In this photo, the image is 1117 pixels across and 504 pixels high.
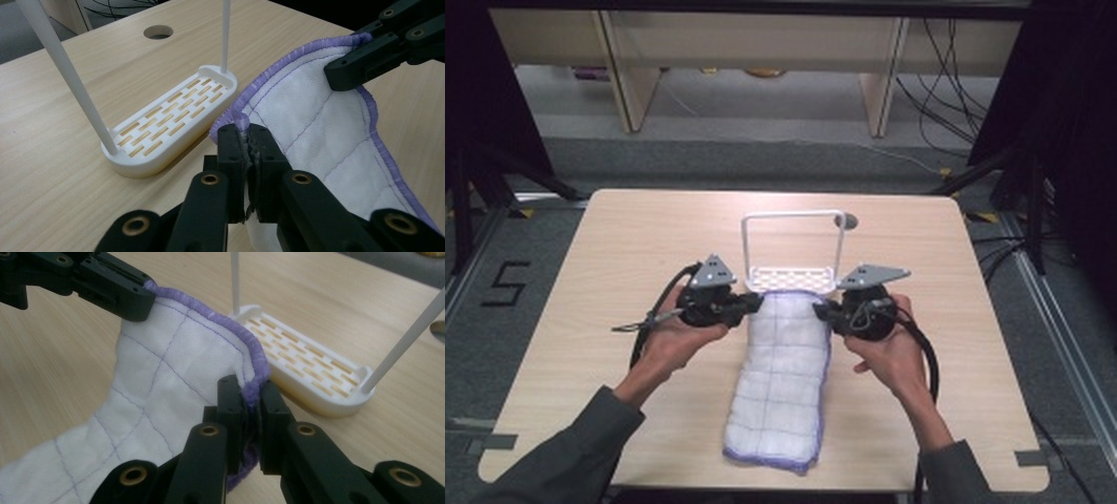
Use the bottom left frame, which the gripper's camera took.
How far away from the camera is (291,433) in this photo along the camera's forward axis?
0.07 m

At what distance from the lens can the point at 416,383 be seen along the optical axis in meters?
0.23

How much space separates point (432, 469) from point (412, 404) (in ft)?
0.20

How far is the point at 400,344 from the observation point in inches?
6.00

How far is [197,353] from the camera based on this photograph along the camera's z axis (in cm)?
11.9

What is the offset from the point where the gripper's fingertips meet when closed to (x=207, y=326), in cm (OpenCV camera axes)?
(-1.7, -3.4, 0.7)

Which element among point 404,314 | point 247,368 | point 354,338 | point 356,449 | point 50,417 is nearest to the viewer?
point 247,368

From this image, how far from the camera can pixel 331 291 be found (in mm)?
327

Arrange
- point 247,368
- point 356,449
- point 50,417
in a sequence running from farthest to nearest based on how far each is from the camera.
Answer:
point 50,417, point 356,449, point 247,368

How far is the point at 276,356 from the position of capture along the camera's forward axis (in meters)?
0.24

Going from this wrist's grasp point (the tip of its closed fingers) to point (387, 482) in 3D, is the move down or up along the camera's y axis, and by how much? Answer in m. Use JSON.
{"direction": "down", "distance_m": 0.017}

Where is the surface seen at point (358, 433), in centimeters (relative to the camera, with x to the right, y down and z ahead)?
(12.3, 5.0, 20.5)

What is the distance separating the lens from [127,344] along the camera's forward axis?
0.14 m

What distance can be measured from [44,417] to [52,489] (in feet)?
0.27

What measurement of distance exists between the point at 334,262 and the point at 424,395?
253 mm

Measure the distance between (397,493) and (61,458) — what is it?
0.759 ft

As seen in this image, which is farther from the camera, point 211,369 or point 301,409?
point 301,409

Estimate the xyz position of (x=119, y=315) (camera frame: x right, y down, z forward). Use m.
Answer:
(-0.058, -0.035, 0.127)

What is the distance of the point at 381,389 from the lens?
0.23 m

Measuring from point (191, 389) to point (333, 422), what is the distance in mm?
156

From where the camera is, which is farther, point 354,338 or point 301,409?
point 354,338

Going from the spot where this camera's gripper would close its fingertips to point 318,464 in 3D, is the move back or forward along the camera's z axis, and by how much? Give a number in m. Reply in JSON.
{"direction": "back", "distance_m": 0.058}

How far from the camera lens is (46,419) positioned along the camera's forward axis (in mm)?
224

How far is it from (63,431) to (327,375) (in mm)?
262

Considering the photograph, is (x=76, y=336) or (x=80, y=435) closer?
(x=80, y=435)

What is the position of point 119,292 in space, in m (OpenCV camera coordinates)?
(-0.058, -0.048, 0.129)

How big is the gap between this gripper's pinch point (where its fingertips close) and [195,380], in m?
0.02
